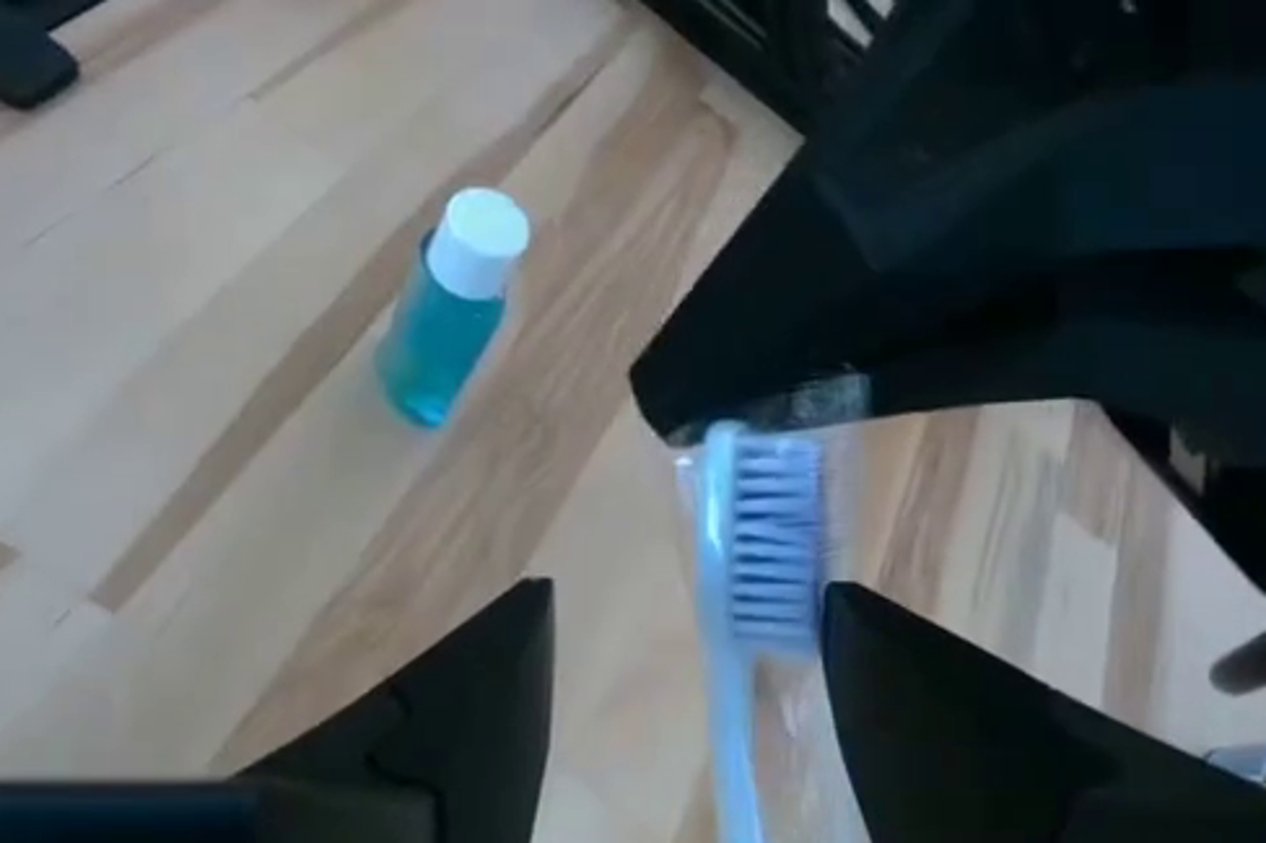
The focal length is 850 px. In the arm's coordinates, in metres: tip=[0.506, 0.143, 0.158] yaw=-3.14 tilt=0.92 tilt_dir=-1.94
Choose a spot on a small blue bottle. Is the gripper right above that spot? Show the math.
Small blue bottle: pixel (450, 307)
Going straight down, the gripper lands at: (691, 615)
Offset right in the image ≈ -0.015 m
Offset up in the image ≈ 0.114 m
Image right, in the arm's axes = (cos(yaw), sin(yaw)) = (cos(-3.14), sin(-3.14)) = (-1.000, -0.002)
Image up, in the arm's axes = (-sin(yaw), cos(yaw)) = (0.002, -1.000)
Move = offset right × image right + offset up × image up = -0.015 × (-1.000, -0.002) + 0.114 × (0.002, -1.000) = (0.015, -0.114) m
Target = tip + move = (0.506, 0.143) + (0.015, -0.114) = (0.521, 0.029) m
Length of the move = √(0.015² + (-0.114)²) = 0.115 m
Lined up (within 0.02 m)? 0.115 ≥ 0.02, so no
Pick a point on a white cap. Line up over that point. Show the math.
White cap: pixel (481, 242)
Going straight down, the gripper lands at: (691, 615)
Offset right in the image ≈ -0.014 m
Offset up in the image ≈ 0.118 m
Image right, in the arm's axes = (cos(yaw), sin(yaw)) = (cos(-3.14), sin(-3.14)) = (-1.000, -0.002)
Image up, in the arm's axes = (-sin(yaw), cos(yaw)) = (0.002, -1.000)
Move = offset right × image right + offset up × image up = -0.014 × (-1.000, -0.002) + 0.118 × (0.002, -1.000) = (0.014, -0.118) m
Target = tip + move = (0.506, 0.143) + (0.014, -0.118) = (0.520, 0.025) m
Length of the move = √(0.014² + (-0.118)²) = 0.119 m
Lined up to begin with (within 0.02 m)? 0.119 ≥ 0.02, so no
